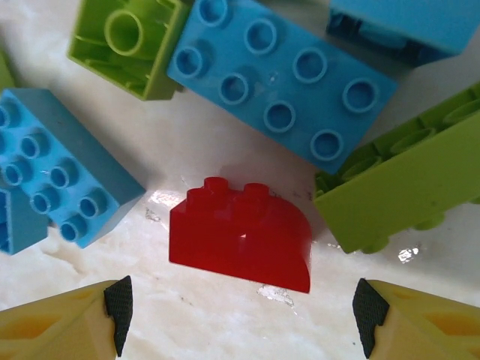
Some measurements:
**Question:** How far is the fingertip position from the curved red brick? A rough figure will do.
**Answer:** I estimate 0.02 metres.

